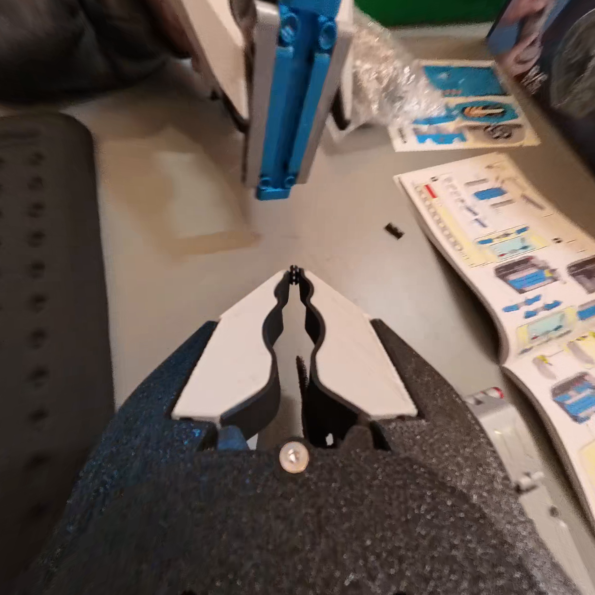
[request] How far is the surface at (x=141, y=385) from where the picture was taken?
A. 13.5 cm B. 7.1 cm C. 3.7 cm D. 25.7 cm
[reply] B.
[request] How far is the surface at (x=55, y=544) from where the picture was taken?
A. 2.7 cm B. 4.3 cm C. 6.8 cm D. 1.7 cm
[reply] B.
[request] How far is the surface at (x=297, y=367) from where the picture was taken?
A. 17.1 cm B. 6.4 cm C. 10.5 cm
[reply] A.
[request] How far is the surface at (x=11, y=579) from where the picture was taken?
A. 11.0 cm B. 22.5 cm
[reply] A.
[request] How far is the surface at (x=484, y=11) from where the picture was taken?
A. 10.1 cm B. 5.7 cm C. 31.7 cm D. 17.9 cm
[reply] C.
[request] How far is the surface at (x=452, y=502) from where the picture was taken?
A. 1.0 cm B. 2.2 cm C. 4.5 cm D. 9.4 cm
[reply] C.
